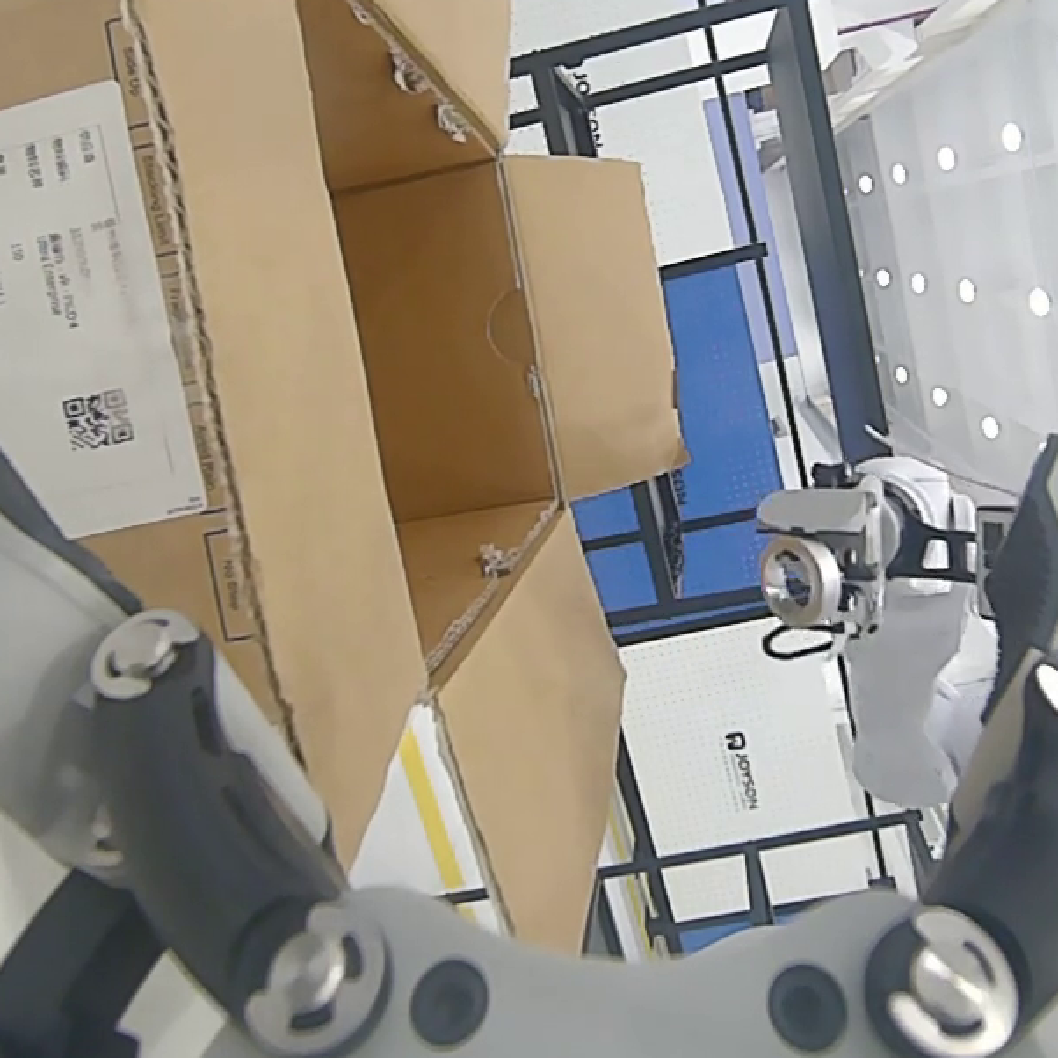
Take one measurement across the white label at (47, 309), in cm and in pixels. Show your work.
Physical size ≈ 12.8 cm
Edge pixels: (5, 109), (95, 533)
Size in pixels = √((95 − 5)² + (533 − 109)²) = 433 px
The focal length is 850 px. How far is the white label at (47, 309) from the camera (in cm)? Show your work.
Depth = focal length × physical size ÷ size in pixels = 850 × 12.8 ÷ 433 = 25.1 cm
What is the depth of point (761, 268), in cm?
322.7
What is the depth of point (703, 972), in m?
0.061
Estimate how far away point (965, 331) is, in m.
6.830
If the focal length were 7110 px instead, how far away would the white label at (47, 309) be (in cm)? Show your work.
Depth = focal length × physical size ÷ size in pixels = 7110 × 12.8 ÷ 433 = 210.2 cm
